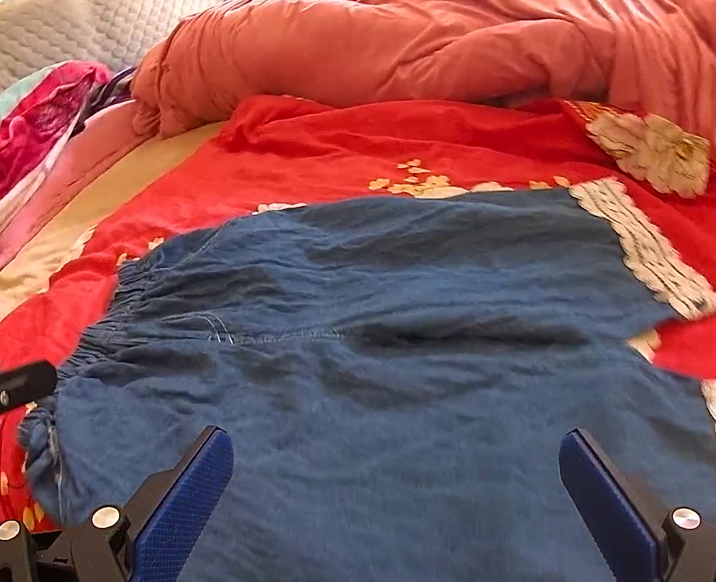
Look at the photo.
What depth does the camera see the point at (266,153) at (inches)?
21.9
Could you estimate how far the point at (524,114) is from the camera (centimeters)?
48.5
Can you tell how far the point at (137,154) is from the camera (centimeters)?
74.3
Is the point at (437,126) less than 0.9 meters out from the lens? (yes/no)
Yes
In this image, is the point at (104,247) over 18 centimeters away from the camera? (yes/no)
Yes
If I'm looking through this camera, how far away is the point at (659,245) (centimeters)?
30.1
